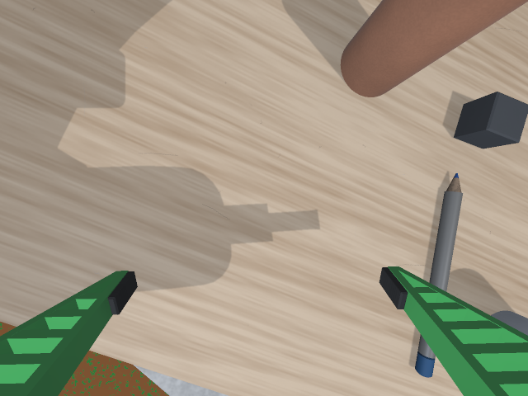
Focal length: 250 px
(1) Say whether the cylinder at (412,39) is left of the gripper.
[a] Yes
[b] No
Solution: b
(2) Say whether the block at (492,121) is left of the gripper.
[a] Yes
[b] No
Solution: b
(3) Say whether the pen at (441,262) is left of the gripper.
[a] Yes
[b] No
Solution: b
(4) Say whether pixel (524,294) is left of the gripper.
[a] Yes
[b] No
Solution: b
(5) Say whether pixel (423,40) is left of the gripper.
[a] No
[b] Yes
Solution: a
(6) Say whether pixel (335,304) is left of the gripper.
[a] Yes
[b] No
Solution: b
